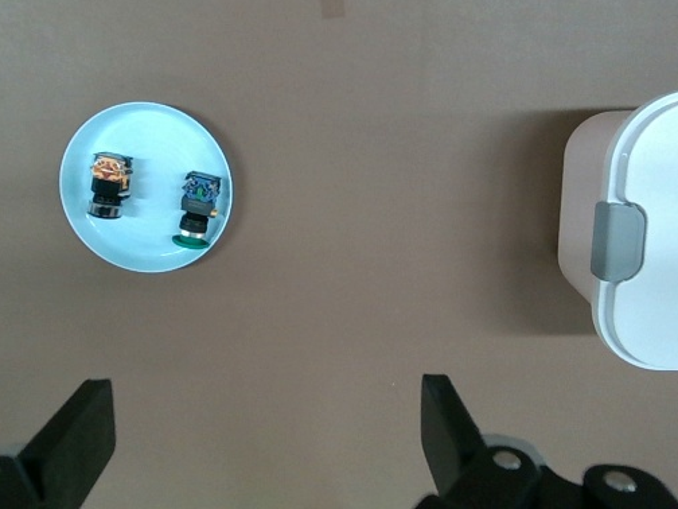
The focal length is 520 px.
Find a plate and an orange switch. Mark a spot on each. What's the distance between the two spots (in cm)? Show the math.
Plate: pixel (144, 132), depth ≈ 56.3 cm
Orange switch: pixel (108, 186), depth ≈ 55.0 cm
Difference in the image plane ≈ 6.8 cm
Depth difference = 56.3 − 55.0 = 1.3 cm
Total distance = √(difference in the image plane² + depth difference²) = √(6.8² + 1.3²) = 6.9 cm
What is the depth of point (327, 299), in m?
0.60
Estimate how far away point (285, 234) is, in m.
0.58
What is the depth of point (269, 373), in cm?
61.8
